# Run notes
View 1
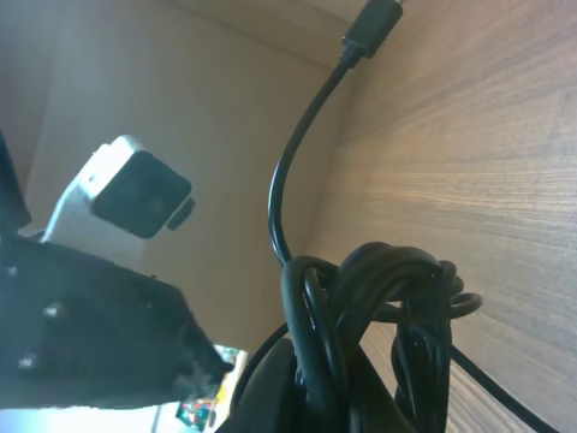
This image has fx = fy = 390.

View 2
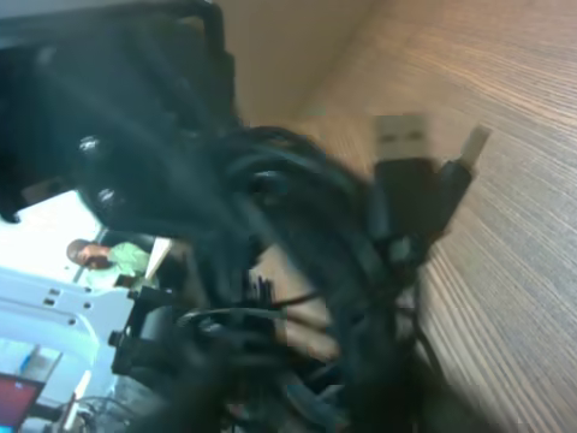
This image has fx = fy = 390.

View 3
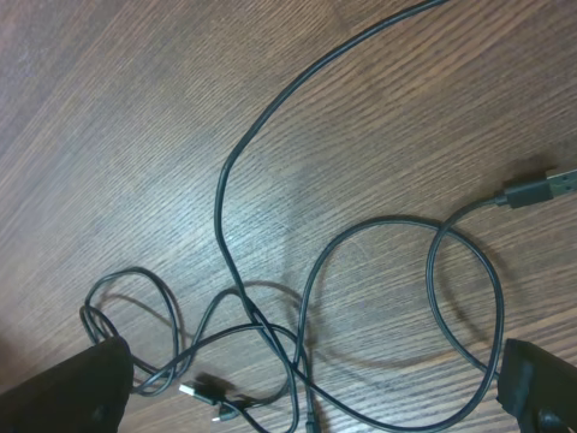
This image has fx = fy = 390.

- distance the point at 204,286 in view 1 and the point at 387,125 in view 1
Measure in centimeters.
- Roughly 52.3 centimetres.
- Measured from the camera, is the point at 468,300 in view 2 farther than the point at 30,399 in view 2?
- No.
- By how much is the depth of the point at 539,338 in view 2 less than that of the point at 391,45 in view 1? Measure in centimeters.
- 48.8 centimetres.
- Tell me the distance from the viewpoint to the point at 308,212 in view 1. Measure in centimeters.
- Roughly 88.6 centimetres.
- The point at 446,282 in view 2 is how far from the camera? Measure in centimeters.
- Roughly 28.9 centimetres.
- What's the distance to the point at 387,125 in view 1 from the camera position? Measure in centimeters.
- Roughly 60.9 centimetres.
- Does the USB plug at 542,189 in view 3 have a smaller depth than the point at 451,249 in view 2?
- Yes.
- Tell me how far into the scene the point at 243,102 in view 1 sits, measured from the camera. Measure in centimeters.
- Roughly 84.3 centimetres.
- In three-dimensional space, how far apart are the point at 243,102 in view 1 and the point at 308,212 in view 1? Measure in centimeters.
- Roughly 27.6 centimetres.
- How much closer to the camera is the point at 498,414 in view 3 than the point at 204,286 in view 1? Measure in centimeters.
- 68.2 centimetres.
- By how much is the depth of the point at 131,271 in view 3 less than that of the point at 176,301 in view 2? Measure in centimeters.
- 11.3 centimetres.
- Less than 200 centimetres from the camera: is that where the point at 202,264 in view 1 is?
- Yes.
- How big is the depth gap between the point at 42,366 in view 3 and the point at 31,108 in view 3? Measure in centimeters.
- Roughly 6.4 centimetres.
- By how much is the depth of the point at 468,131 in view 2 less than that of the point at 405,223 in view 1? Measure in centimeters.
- 12.9 centimetres.
